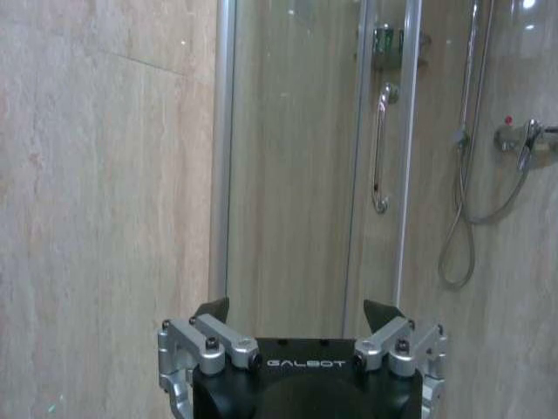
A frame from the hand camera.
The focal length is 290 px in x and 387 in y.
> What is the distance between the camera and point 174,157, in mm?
Depth: 644 mm.
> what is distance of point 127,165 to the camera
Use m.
0.576 m from the camera.
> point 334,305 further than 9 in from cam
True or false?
true
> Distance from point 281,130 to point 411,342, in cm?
Roughly 50.3 cm.
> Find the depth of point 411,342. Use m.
0.133 m, roughly.
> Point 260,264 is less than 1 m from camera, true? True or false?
true
